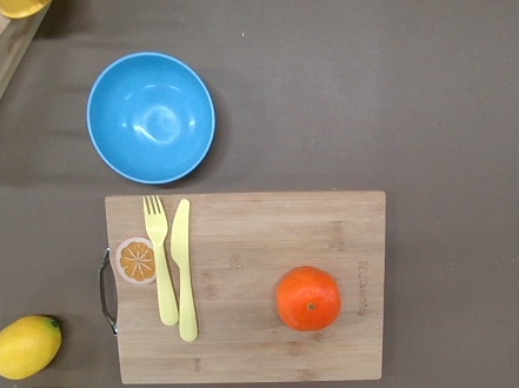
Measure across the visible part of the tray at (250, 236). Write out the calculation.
Physical size ≈ 32.1 cm
Edge pixels: (117, 289), (383, 285)
Apparent size = √((383 − 117)² + (289 − 285)²) = 266 px
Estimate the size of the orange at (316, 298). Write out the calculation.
Physical size ≈ 7.2 cm
Edge pixels: (275, 298), (340, 298)
Apparent size = 340 − 275 = 65 px
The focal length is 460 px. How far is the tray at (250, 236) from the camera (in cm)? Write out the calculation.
Distance from the camera = focal length × physical size ÷ apparent size = 460 × 32.1 ÷ 266 = 55.5 cm
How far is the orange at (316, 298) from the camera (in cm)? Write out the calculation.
Distance from the camera = focal length × physical size ÷ apparent size = 460 × 7.2 ÷ 65 = 51.0 cm
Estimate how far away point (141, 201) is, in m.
0.531
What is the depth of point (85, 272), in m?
0.556
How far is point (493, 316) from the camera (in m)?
0.574
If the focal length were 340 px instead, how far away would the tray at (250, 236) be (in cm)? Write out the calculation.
Distance from the camera = focal length × physical size ÷ apparent size = 340 × 32.1 ÷ 266 = 41.0 cm
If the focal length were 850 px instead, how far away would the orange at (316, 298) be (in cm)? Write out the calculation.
Distance from the camera = focal length × physical size ÷ apparent size = 850 × 7.2 ÷ 65 = 94.2 cm
